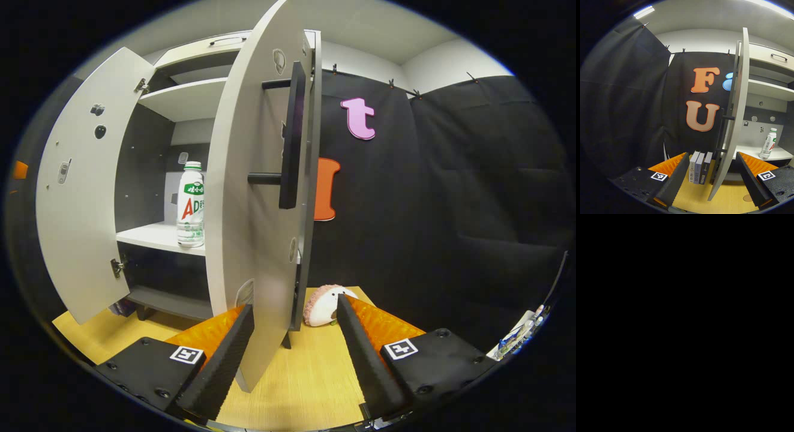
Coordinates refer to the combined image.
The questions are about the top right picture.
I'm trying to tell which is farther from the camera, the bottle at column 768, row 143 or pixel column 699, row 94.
pixel column 699, row 94

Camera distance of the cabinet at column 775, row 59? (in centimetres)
approximately 30.2 cm

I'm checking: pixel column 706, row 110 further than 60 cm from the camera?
yes

